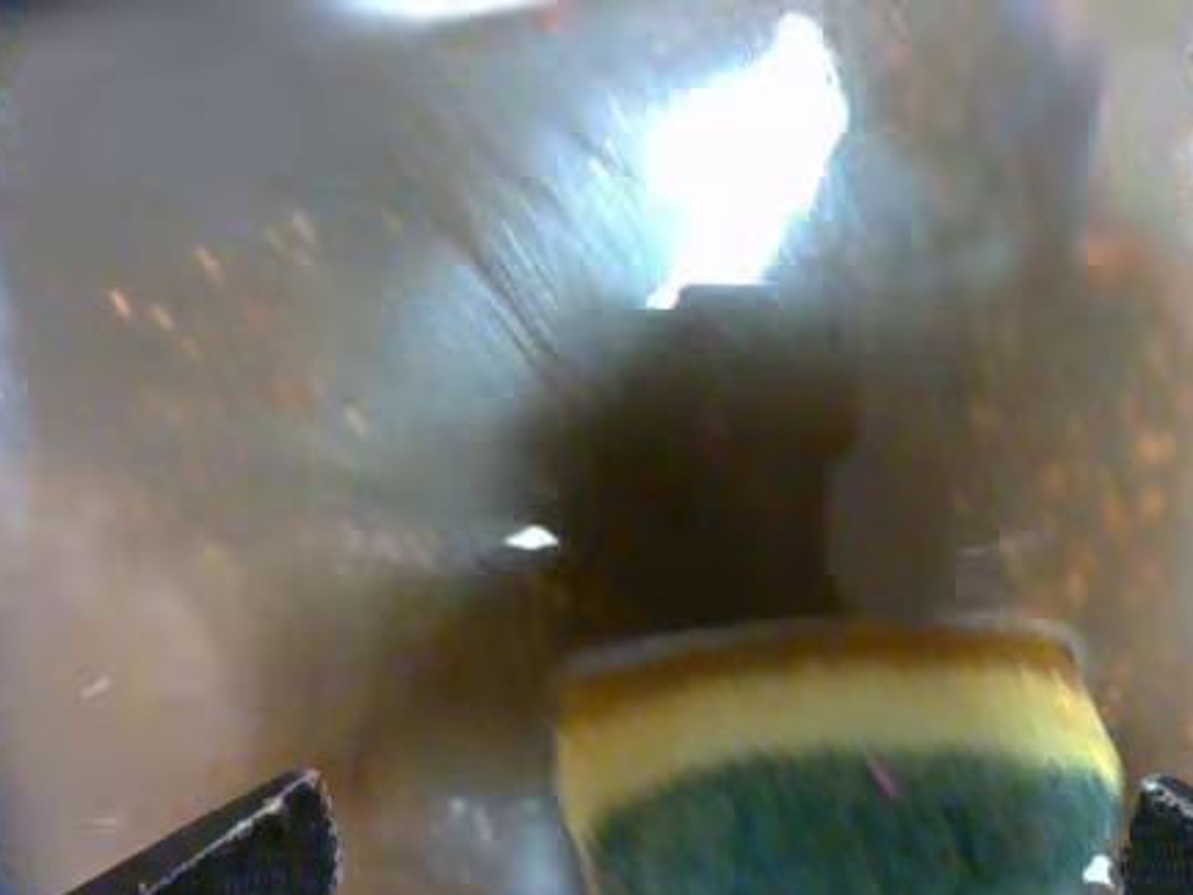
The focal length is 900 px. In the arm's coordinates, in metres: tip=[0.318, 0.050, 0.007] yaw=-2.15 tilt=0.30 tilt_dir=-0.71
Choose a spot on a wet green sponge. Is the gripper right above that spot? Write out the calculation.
Wet green sponge: pixel (840, 783)
Spot straight below the gripper: (724, 822)
Error right in the image ~ 0.012 m
Error up in the image ~ 0.008 m
Image right, in the arm's axes = (cos(yaw), sin(yaw)) = (cos(-2.15), sin(-2.15)) = (-0.547, -0.837)
Image up, in the arm's axes = (-sin(yaw), cos(yaw)) = (0.837, -0.547)
Move = error right * image right + error up * image up = 0.012 * (-0.547, -0.837) + 0.008 * (0.837, -0.547) = (0.000, -0.014) m
Goal = tip + move = (0.318, 0.050) + (0.000, -0.014) = (0.318, 0.036) m
Distance to move = sqrt(0.000**2 + (-0.014)**2) = 0.014 m
Lined up (within 0.02 m)? 0.014 < 0.02, so yes
